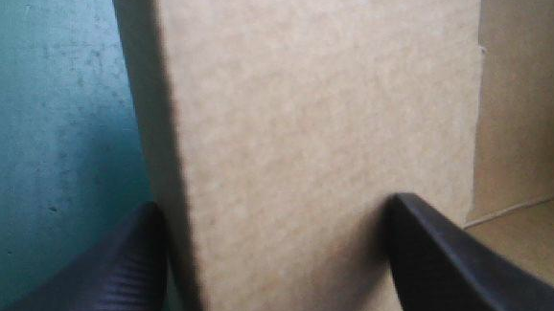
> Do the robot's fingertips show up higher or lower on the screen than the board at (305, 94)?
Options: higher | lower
lower
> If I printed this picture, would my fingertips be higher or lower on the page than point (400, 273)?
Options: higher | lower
higher
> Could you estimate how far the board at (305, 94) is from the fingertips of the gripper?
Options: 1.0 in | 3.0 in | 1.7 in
1.7 in
